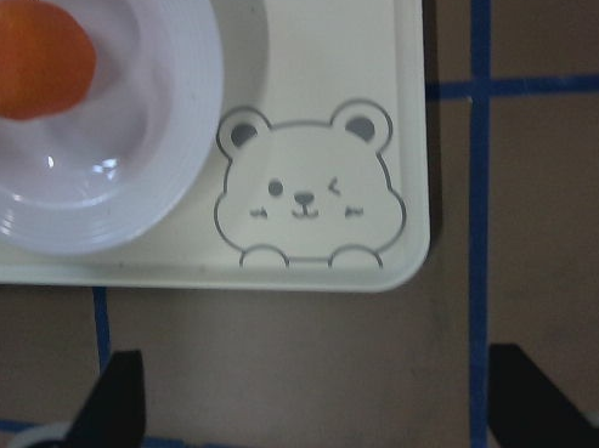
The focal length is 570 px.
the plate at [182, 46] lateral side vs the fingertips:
Left.
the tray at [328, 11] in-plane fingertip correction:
Right: 0.02 m, up: 0.12 m.
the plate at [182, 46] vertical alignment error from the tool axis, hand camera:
Up: 0.10 m.
